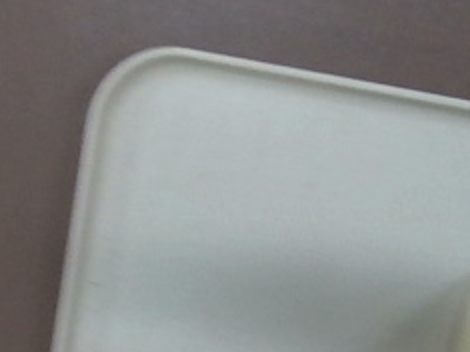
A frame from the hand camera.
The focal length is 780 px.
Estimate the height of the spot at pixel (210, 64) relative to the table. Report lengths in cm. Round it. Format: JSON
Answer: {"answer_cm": 0}
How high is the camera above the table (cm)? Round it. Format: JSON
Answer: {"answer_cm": 32}
